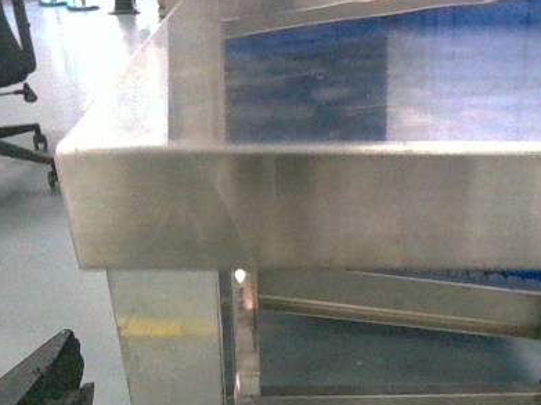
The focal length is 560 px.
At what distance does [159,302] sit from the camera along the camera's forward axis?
19.4cm

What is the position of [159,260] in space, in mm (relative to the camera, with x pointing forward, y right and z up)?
(180, -36, -19)

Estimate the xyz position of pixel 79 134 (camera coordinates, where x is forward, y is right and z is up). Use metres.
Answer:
(0.180, -0.061, 0.022)

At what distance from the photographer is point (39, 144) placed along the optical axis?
218.1 centimetres

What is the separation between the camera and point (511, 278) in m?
1.00

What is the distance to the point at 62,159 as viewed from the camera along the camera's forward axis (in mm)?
172

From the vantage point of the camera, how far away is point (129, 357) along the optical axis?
0.641ft

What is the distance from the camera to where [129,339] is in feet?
0.64

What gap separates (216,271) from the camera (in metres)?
0.18

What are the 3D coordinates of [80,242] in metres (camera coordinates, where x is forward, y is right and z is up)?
(0.180, -0.061, -0.013)

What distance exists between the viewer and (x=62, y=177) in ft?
0.57

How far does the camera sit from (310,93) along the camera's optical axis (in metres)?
0.23
